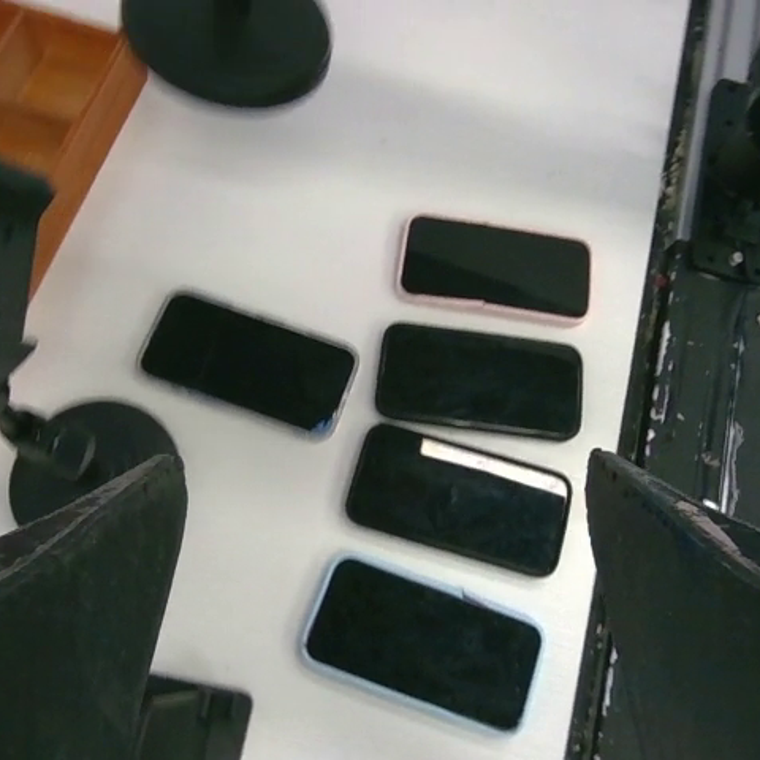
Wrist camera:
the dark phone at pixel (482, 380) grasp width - 7 cm
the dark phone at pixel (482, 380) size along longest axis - 15 cm
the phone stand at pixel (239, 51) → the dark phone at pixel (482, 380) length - 35 cm
